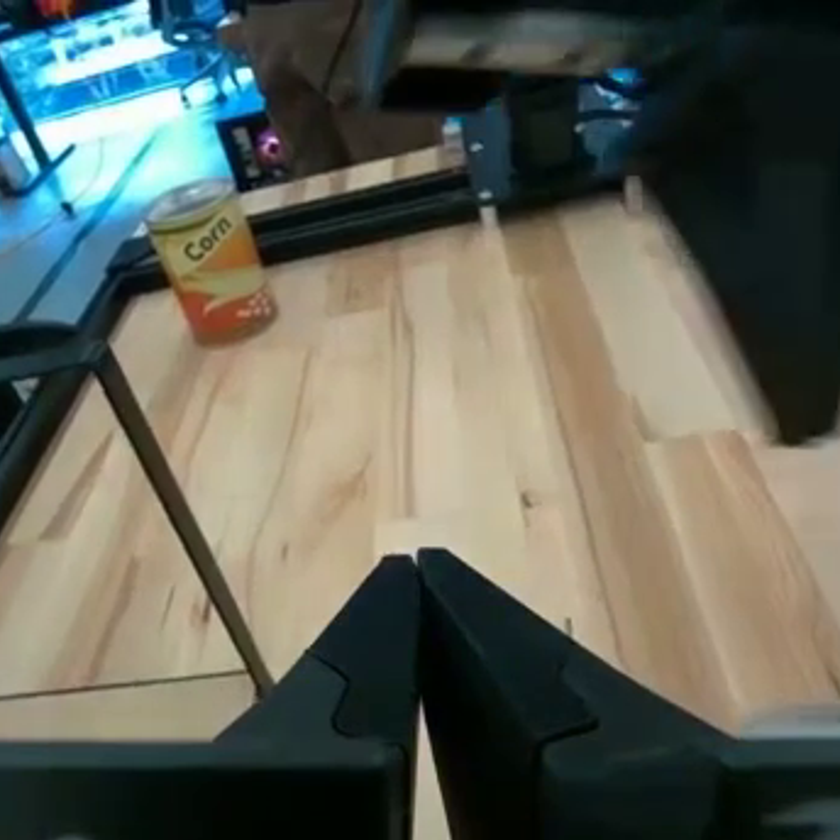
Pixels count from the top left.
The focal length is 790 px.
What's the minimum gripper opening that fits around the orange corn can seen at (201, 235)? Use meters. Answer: 0.064 meters
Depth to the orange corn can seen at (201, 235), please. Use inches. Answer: 20.7 inches
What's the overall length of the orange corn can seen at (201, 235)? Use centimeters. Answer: 11.1 centimeters
